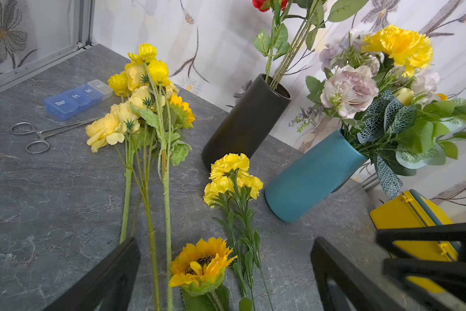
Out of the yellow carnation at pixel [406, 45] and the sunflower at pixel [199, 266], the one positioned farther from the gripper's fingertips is the yellow carnation.
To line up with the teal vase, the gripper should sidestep right.
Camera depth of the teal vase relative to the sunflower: farther.
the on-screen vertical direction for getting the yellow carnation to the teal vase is down
